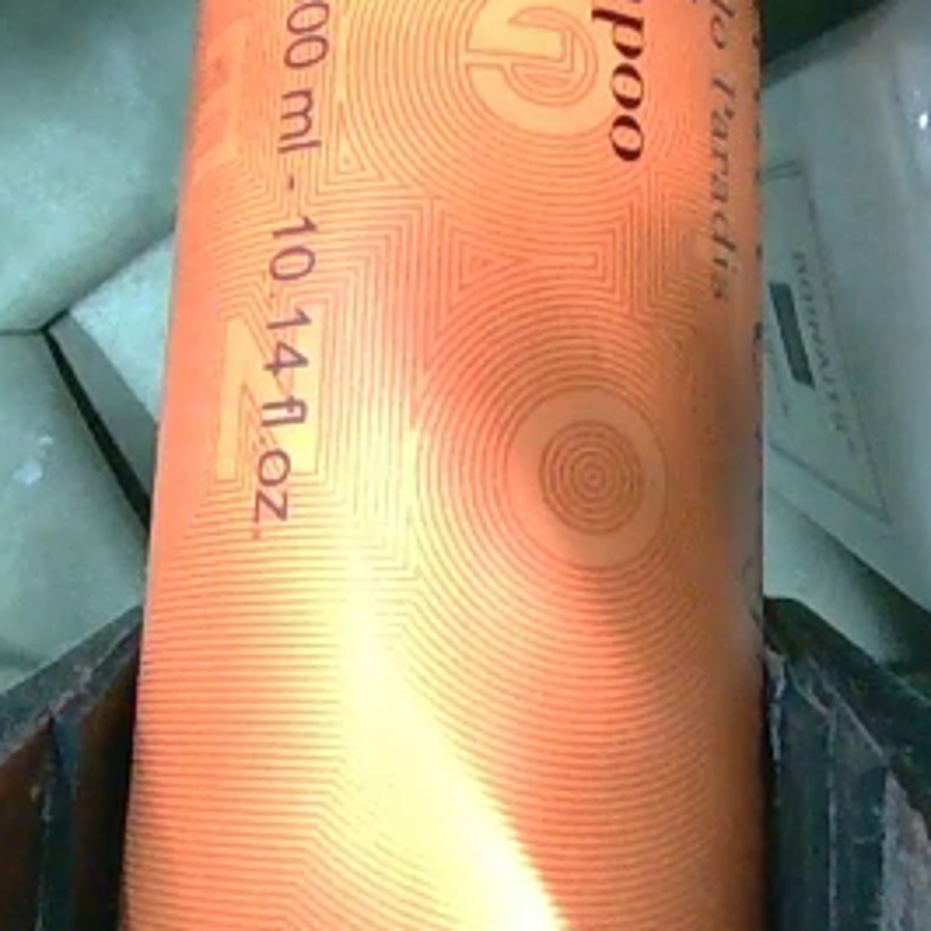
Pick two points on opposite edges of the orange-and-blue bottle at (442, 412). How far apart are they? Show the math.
Actual size: about 5.0 cm
Opposite edges: (167, 409), (758, 417)
Size in the image = sqrt((758 - 167)^2 + (417 - 409)^2) = 591 px
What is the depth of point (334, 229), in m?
0.106
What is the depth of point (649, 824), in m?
0.101
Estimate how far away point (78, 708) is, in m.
0.107
